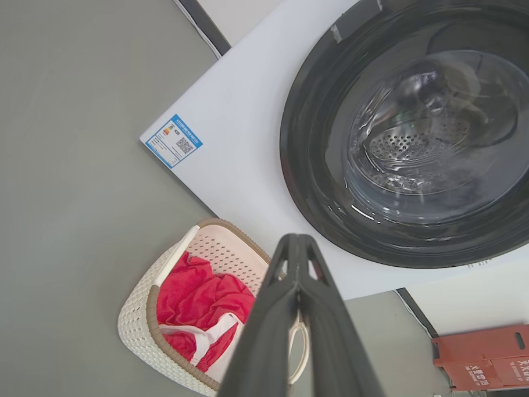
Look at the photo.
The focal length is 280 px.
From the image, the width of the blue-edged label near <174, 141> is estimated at 6.6 centimetres.
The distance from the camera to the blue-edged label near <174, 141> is 52.6 centimetres.
